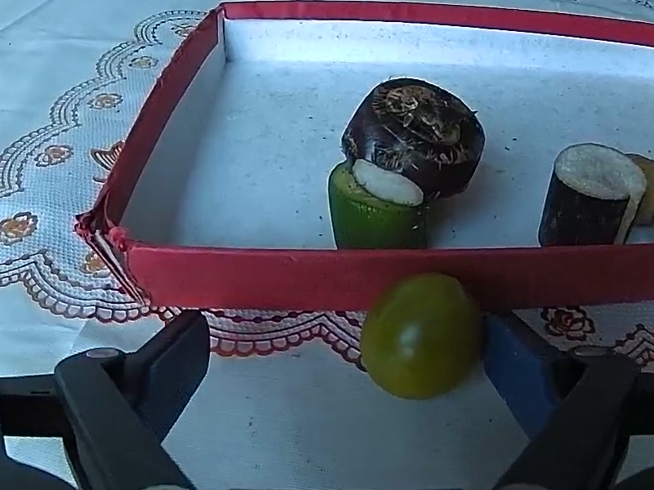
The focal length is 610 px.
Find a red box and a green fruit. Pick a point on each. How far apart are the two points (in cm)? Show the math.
Red box: at (516, 271), depth ≈ 17.0 cm
Green fruit: at (418, 334), depth ≈ 14.4 cm
Offset across the image ≈ 3.3 cm
Depth offset = 17.0 - 14.4 = 2.6 cm
Straight-line distance = √(offset across the image² + depth offset²) = √(3.3² + 2.6²) = 4.2 cm
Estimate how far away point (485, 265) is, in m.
0.167
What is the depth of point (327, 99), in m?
0.301
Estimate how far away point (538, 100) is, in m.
0.307
